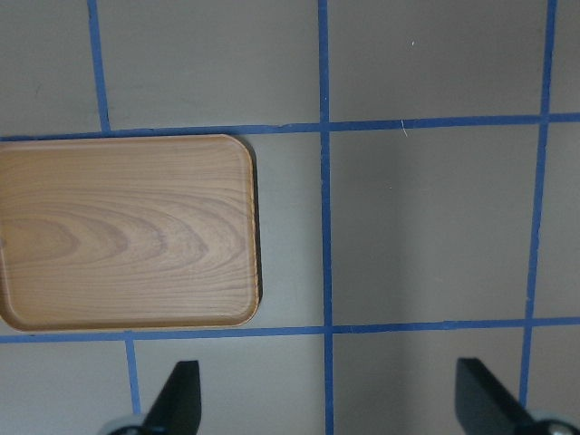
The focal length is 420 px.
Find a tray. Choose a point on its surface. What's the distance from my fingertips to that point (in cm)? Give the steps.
Where the fingertips would meet: pixel (324, 369), depth: about 16.0 cm
Tray: pixel (128, 233), depth: about 48.2 cm
Ahead = object depth - fingertip depth = 48.2 - 16.0 = 32.2 cm
Right of the fingertips: about -20.3 cm
Down from the fingertips: about -3.9 cm
Distance = sqrt(ahead^2 + right^2 + down^2) = sqrt(32.2^2 + (-20.3)^2 + (-3.9)^2) = 38.3 cm
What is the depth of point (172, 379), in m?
0.132
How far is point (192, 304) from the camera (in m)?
0.497
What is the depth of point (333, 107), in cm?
45.8
